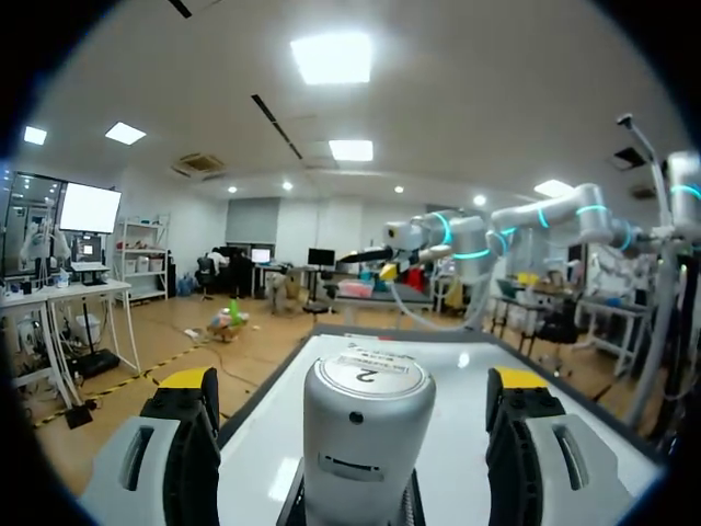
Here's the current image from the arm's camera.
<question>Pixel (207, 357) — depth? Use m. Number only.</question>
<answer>1.79</answer>
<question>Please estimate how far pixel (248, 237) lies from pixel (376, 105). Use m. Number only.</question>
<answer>4.10</answer>
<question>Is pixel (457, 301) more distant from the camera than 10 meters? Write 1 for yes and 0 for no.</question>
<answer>0</answer>
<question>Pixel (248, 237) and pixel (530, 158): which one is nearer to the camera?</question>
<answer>pixel (530, 158)</answer>
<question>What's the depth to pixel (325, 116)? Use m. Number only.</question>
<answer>2.25</answer>
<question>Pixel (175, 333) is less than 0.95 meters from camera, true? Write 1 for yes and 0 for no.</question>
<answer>0</answer>
